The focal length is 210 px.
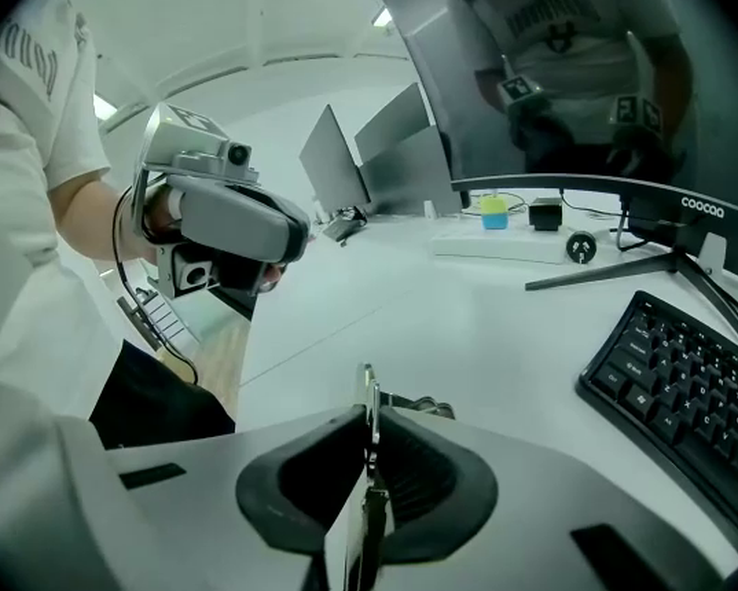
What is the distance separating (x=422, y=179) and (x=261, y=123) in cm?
319.7

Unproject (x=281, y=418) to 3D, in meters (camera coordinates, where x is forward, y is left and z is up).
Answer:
(0.177, 0.087, -0.120)

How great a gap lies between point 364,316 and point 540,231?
297 millimetres

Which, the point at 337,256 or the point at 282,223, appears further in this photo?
the point at 337,256

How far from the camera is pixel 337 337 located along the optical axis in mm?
263

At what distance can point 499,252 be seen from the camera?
0.285 m

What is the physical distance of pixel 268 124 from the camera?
2.345m

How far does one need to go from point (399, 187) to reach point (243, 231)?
2.425 feet

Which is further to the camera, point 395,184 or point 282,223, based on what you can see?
point 395,184

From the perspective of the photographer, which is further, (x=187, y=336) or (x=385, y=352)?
(x=187, y=336)

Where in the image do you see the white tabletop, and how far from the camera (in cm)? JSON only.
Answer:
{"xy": [480, 315], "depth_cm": 20.8}

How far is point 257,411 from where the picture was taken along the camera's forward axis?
0.193 metres

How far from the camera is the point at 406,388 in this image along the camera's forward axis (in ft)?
0.544

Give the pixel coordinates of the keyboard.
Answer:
(705,399)

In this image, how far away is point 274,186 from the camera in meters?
2.592

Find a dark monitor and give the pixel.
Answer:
(575,61)

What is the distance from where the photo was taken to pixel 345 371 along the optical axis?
0.674 feet

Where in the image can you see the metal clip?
(369, 393)

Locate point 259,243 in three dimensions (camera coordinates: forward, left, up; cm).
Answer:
(10.2, 5.8, 2.8)

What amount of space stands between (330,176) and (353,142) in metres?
2.686

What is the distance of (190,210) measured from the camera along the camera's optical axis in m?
0.096
